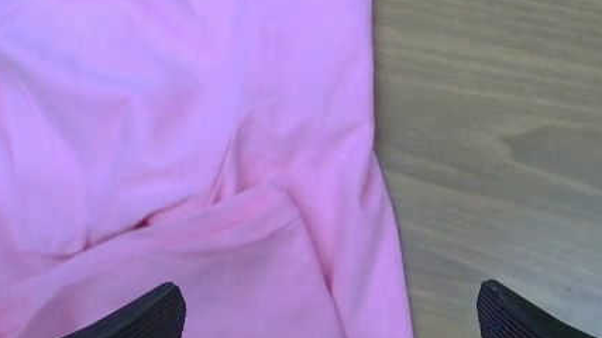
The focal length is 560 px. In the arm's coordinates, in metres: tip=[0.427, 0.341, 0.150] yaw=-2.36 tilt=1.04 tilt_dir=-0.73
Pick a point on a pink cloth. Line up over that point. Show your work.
Pink cloth: pixel (155, 59)
Spot straight below the gripper: (363, 302)
Error right in the picture ≈ -0.106 m
Error up in the picture ≈ 0.128 m
Picture right, in the arm's axes = (cos(yaw), sin(yaw)) = (cos(-2.36), sin(-2.36)) = (-0.710, -0.704)
Picture up, in the arm's axes = (-sin(yaw), cos(yaw)) = (0.704, -0.710)
Move = error right × picture right + error up × picture up = -0.106 × (-0.710, -0.704) + 0.128 × (0.704, -0.710) = (0.165, -0.016) m
New position = tip + move = (0.427, 0.341) + (0.165, -0.016) = (0.592, 0.325) m
Length of the move = √(0.165² + (-0.016)²) = 0.166 m
Lined up before moving (within 0.02 m)? 0.166 ≥ 0.02, so no
